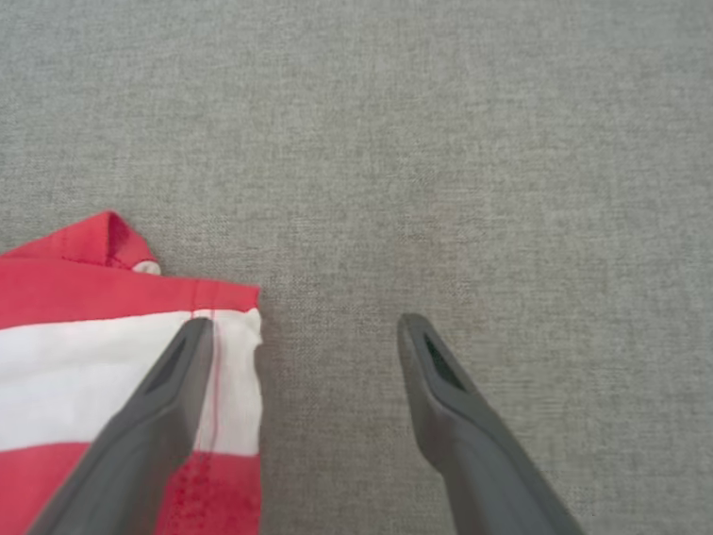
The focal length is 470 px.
i need the depth for the point at 431,511
=> 4.9 inches
i need the depth for the point at 522,208
=> 5.8 inches
i need the depth for the point at 423,521
=> 4.8 inches
